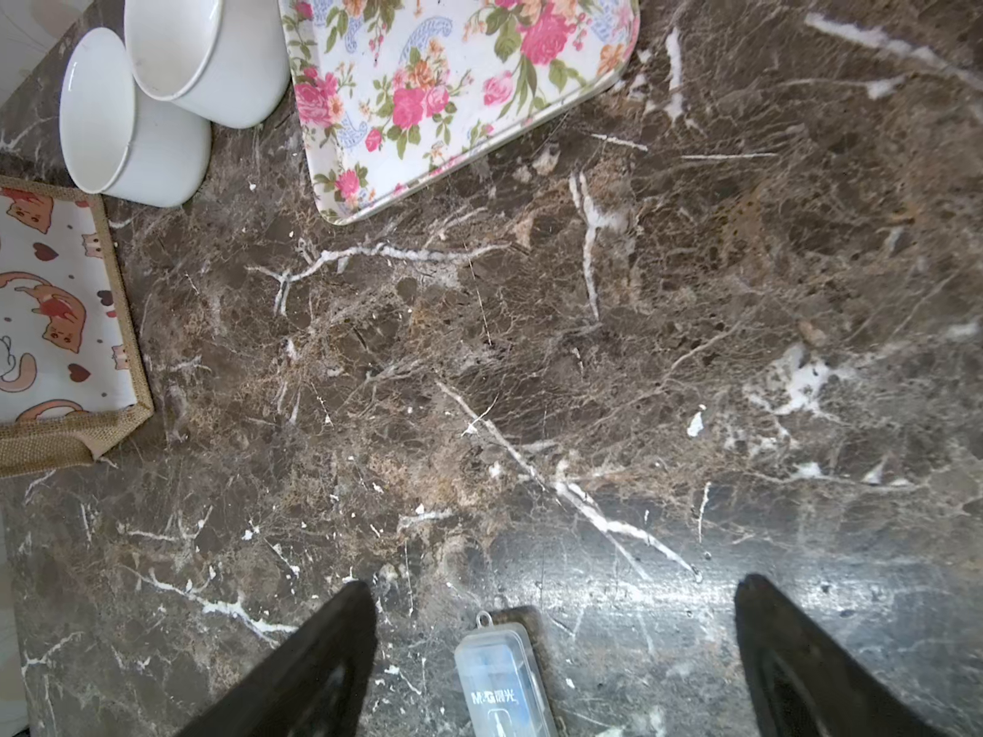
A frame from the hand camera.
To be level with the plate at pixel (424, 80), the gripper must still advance 225 millimetres.
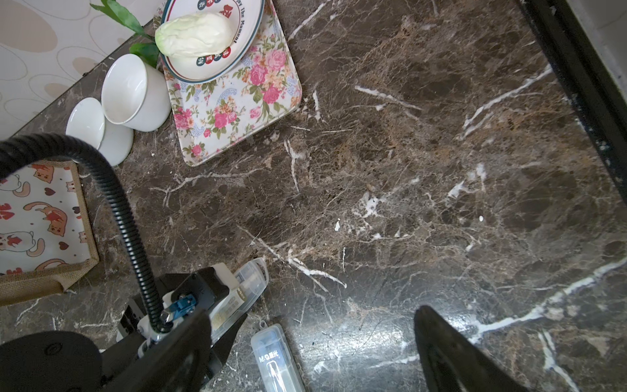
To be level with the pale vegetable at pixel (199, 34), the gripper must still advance 306 millimetres.
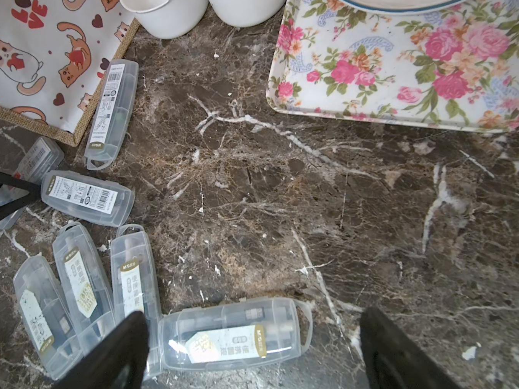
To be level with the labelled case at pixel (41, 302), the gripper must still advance 133 millimetres.
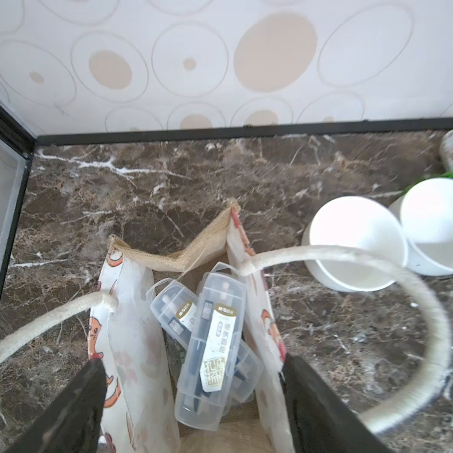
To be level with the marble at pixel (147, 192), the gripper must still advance 319 millimetres.
